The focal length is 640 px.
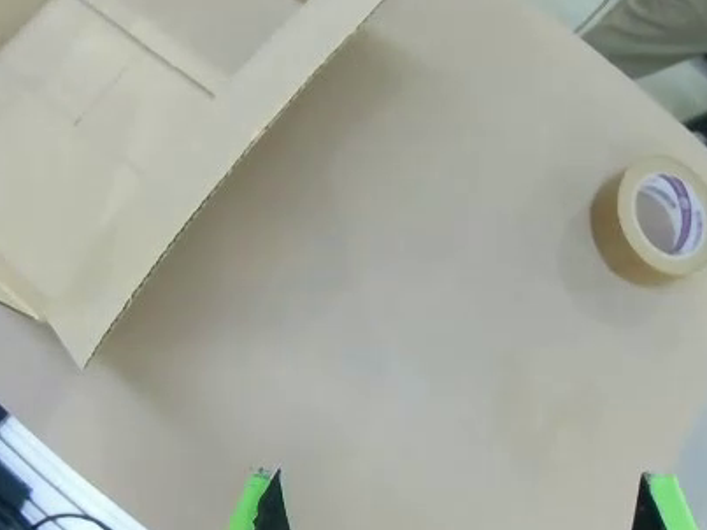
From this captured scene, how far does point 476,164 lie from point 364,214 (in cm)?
11.3

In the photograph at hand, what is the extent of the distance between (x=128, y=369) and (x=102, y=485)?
93 mm

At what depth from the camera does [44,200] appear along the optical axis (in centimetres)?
48.6

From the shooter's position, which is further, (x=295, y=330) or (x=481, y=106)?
(x=481, y=106)

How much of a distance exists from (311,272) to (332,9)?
0.211 meters

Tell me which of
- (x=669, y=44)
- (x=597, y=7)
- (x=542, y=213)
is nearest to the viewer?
(x=542, y=213)

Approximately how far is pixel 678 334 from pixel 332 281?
0.328m

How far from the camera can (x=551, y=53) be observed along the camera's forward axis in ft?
1.926

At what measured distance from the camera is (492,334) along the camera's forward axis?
51.6cm

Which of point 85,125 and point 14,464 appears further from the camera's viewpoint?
point 14,464

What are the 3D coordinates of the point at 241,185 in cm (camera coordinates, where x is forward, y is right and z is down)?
(51.3, -9.3, -6.6)

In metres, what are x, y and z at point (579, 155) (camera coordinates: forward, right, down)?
(0.565, 0.210, -0.106)

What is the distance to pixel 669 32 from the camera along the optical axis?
1045 mm

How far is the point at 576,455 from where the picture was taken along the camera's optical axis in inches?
19.75

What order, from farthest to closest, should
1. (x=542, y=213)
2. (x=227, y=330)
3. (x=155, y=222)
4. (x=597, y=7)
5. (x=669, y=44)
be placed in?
(x=597, y=7) > (x=669, y=44) > (x=542, y=213) > (x=227, y=330) > (x=155, y=222)

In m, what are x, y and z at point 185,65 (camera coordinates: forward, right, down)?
(0.529, -0.150, -0.175)

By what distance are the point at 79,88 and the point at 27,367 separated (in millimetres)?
240

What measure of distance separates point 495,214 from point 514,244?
31mm

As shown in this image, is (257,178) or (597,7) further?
(597,7)

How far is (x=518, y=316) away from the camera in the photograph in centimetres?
52.2

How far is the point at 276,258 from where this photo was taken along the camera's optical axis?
19.85 inches

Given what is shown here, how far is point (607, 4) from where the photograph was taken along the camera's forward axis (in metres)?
1.764

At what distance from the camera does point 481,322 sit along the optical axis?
1.695 feet
